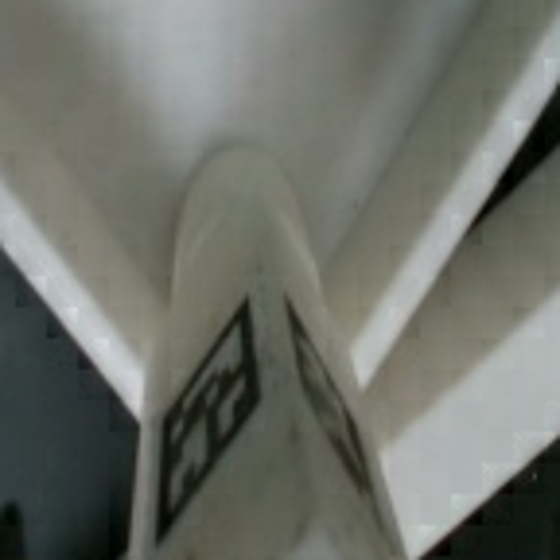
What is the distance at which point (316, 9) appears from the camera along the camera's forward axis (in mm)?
142

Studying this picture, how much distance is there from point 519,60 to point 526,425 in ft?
0.160

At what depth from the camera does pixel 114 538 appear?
0.567 ft

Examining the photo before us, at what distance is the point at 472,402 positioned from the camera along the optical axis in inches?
5.69

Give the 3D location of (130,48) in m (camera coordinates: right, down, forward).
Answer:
(-0.034, -0.030, 0.138)

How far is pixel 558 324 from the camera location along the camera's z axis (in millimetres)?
142

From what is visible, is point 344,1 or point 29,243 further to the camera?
point 344,1

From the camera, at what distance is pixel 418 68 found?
0.148m

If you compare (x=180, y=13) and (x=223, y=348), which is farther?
(x=180, y=13)

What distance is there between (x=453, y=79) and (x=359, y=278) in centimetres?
3.4

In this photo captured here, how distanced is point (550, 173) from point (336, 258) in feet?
0.179

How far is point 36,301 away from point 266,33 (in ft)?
0.229

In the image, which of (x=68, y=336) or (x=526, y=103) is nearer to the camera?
(x=526, y=103)

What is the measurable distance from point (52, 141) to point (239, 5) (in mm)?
47

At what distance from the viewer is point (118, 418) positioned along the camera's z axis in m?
0.164

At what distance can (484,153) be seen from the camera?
0.418 ft

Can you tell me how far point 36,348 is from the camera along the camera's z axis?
0.157 metres

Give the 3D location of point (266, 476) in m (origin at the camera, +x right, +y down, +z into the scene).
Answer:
(-0.002, 0.013, 0.073)

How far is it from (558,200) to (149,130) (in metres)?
0.098

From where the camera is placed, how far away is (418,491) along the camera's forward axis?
149 millimetres

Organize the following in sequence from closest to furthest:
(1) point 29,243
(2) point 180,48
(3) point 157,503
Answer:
1. (3) point 157,503
2. (1) point 29,243
3. (2) point 180,48

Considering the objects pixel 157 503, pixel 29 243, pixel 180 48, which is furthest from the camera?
pixel 180 48

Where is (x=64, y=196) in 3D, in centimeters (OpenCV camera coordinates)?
(-4.9, -1.1, 13.5)
